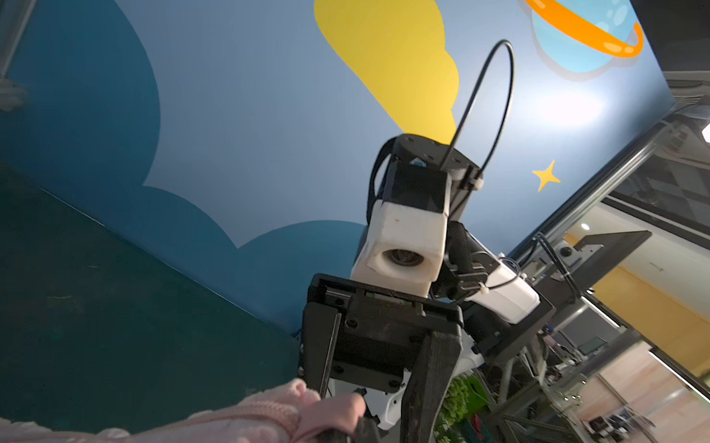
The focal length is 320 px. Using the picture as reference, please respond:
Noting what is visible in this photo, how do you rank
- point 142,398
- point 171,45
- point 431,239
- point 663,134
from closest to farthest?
point 431,239 → point 142,398 → point 171,45 → point 663,134

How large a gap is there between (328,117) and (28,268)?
50.0cm

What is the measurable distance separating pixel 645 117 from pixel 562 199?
200 mm

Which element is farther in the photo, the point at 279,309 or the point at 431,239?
the point at 279,309

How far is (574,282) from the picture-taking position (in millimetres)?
554

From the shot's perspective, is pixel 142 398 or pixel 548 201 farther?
pixel 548 201

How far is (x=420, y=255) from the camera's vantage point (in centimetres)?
16.8

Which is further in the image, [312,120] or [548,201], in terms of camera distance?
[548,201]

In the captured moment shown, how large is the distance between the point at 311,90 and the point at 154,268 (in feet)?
1.38

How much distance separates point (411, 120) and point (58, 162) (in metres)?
0.65

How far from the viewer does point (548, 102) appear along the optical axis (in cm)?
61.7

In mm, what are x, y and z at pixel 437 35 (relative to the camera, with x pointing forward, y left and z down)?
(590, -147, -307)

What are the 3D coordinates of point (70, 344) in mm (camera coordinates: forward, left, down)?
(399, 361, 146)

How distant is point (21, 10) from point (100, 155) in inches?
8.31

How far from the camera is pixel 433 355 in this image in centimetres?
19.5

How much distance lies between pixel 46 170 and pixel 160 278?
0.895 ft

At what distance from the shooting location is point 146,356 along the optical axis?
459mm

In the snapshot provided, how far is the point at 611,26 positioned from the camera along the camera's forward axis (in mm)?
577

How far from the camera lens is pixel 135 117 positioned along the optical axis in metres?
0.58

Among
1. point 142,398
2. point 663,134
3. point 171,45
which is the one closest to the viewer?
point 142,398

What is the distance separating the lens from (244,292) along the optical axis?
0.73 m

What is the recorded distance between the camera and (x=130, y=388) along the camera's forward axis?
0.41 meters

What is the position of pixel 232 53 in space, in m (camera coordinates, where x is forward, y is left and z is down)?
(0.567, 0.210, -0.266)
